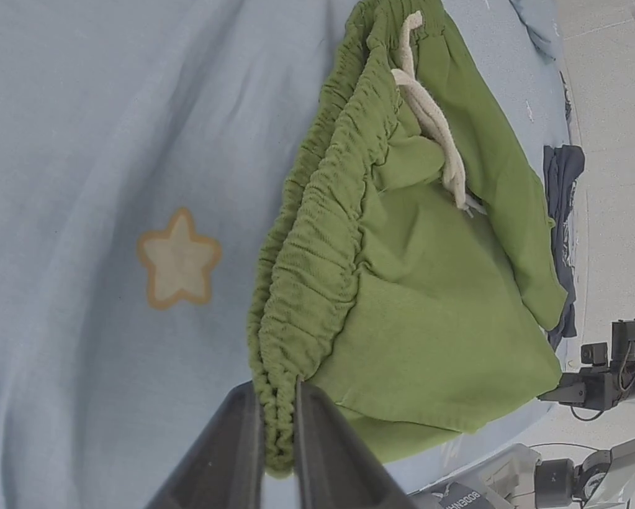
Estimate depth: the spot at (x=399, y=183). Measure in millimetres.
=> about 151 millimetres
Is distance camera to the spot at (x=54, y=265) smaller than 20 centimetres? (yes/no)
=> yes
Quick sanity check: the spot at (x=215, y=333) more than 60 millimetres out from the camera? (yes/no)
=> yes
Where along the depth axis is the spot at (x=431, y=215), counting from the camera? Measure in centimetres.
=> about 18.9 centimetres
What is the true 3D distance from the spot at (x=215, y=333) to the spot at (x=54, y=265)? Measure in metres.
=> about 0.065 metres
